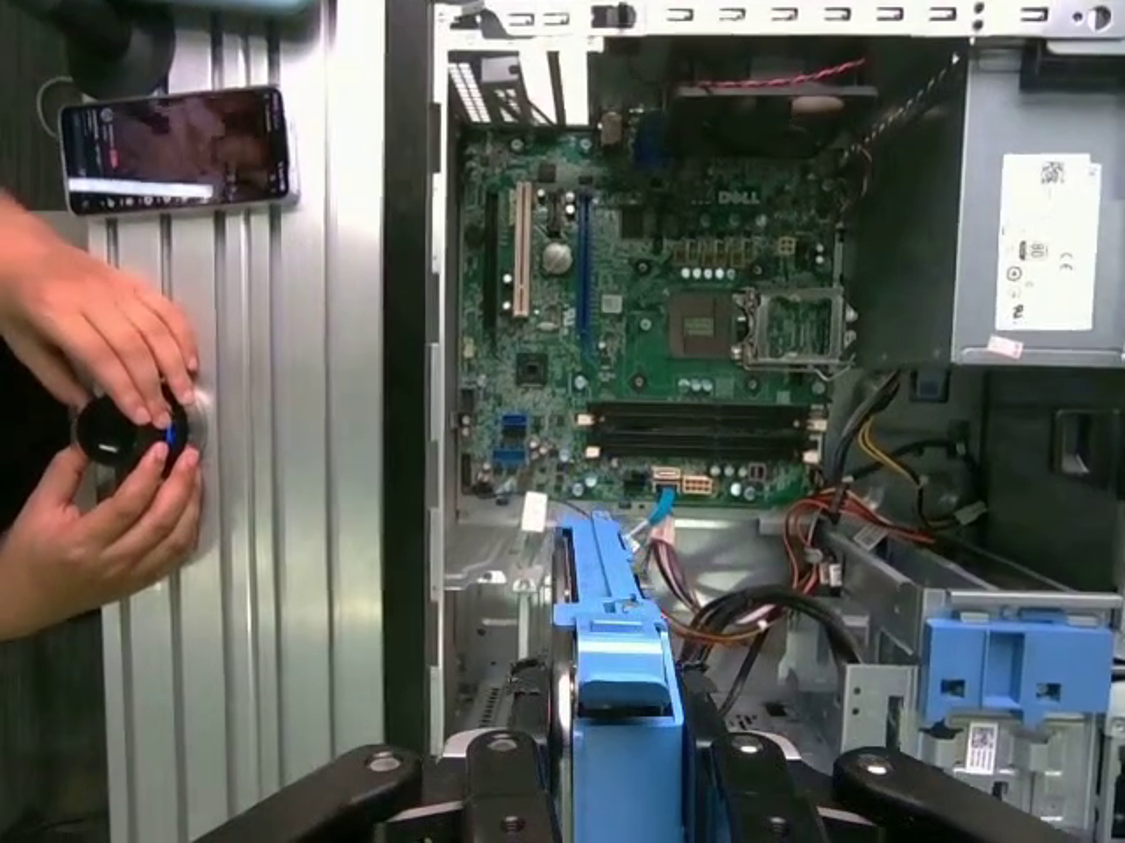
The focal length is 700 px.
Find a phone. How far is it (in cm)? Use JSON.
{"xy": [178, 144], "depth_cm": 47.3}
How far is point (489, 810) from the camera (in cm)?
9.0
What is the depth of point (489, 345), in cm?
46.1
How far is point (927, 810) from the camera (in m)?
0.094
